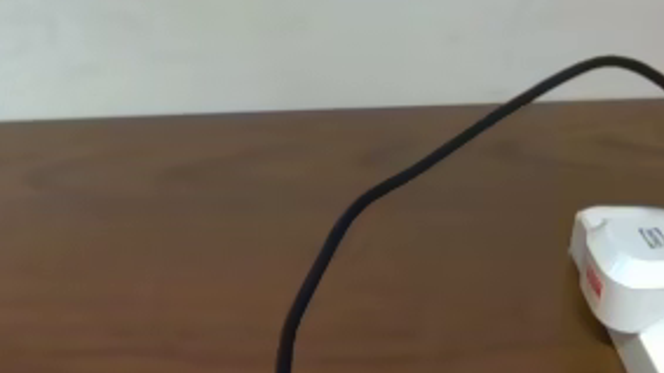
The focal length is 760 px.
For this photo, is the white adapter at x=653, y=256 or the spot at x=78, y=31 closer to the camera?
Measured from the camera, the closer of the white adapter at x=653, y=256 and the spot at x=78, y=31 is the white adapter at x=653, y=256.
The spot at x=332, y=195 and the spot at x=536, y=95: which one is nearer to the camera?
In the comparison between the spot at x=332, y=195 and the spot at x=536, y=95, the closer to the camera is the spot at x=332, y=195.
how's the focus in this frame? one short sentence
The image is soft and a bit blurry, with little fine detail.
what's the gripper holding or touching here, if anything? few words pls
can't tell, no gripper in view
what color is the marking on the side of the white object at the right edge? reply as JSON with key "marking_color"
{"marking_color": "red"}
